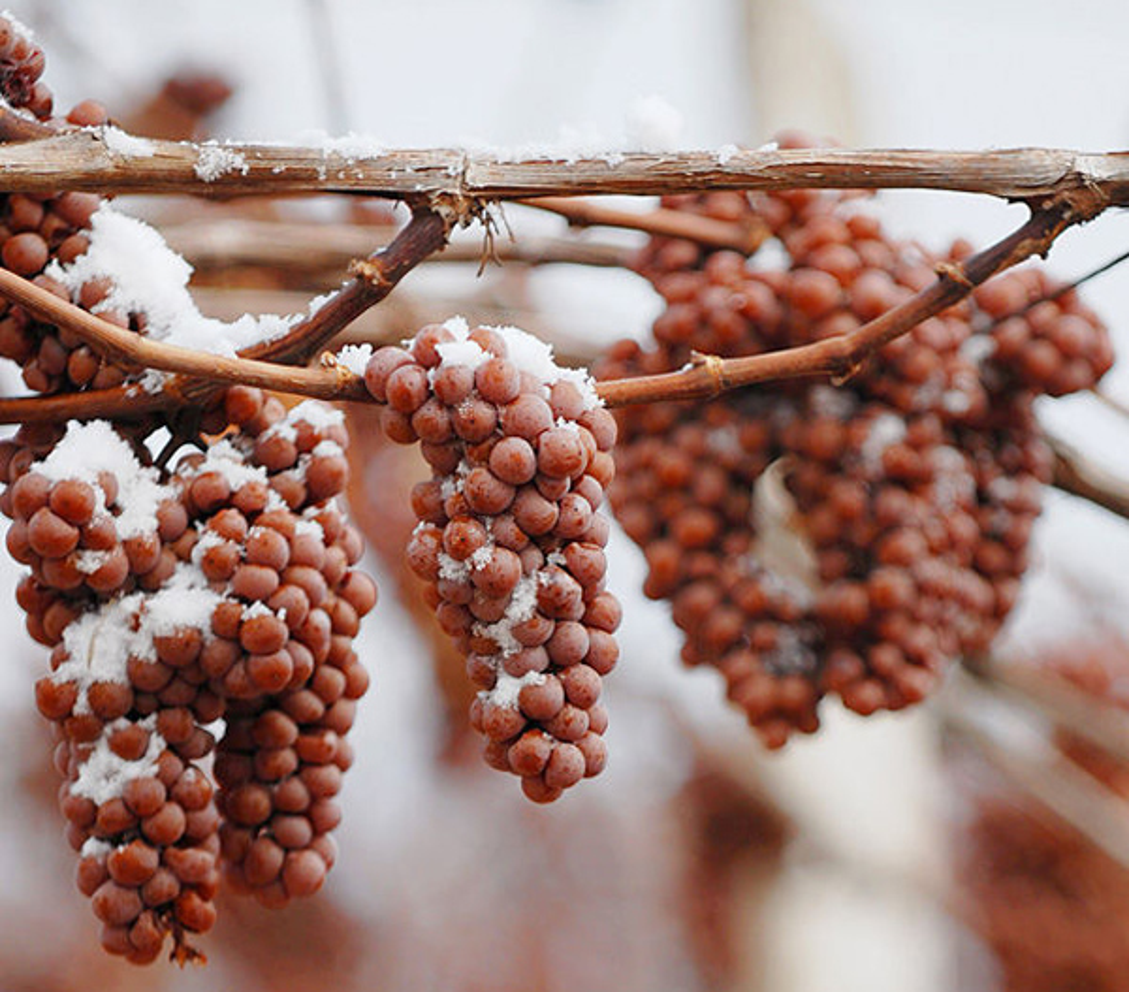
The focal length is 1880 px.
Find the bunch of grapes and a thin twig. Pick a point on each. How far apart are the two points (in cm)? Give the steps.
Bunch of grapes: at (842, 465), depth: about 56.2 cm
Thin twig: at (659, 223), depth: about 56.3 cm
Gap across the image: about 9.1 cm
Depth gap = 56.3 - 56.2 = 0.1 cm
Distance = sqrt(gap across the image^2 + depth gap^2) = sqrt(9.1^2 + 0.1^2) = 9.1 cm
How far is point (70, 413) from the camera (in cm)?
43.9
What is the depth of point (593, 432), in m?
0.419
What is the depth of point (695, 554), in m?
0.567
